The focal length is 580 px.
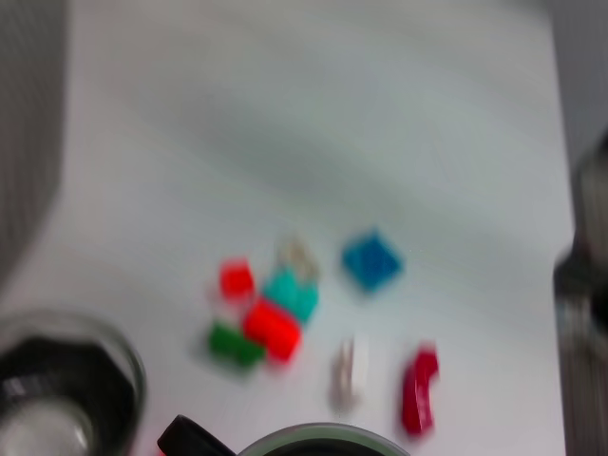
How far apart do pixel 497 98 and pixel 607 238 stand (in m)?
1.384

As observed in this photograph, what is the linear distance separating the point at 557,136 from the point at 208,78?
34.7 cm

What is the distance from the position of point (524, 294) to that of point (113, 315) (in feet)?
0.916

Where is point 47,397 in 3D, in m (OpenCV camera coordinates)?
(-0.113, 0.075, 0.265)

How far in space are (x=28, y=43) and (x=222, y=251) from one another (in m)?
0.161

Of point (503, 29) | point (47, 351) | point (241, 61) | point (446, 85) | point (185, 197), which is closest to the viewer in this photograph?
point (47, 351)

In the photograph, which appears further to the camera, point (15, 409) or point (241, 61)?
point (241, 61)

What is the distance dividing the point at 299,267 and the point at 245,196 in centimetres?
6.6

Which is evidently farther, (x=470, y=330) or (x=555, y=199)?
(x=555, y=199)

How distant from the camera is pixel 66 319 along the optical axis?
0.818 ft

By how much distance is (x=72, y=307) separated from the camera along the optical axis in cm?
29.9

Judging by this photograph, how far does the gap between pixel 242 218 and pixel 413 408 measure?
154 mm

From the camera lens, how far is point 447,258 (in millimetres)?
410

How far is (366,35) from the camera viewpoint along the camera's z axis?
572mm

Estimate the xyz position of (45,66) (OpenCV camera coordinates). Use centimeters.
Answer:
(-10.7, -7.0, 24.9)

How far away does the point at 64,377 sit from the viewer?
265 mm

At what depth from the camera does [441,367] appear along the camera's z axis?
350 millimetres

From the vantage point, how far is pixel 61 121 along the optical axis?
0.285 metres

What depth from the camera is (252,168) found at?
404 millimetres

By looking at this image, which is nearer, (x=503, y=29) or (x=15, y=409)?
(x=15, y=409)

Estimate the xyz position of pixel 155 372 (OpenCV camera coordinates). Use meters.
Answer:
(-0.071, 0.071, 0.291)

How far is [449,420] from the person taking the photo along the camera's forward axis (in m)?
0.329

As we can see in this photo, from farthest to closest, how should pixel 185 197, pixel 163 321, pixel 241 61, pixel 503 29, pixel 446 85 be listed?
pixel 503 29
pixel 446 85
pixel 241 61
pixel 185 197
pixel 163 321
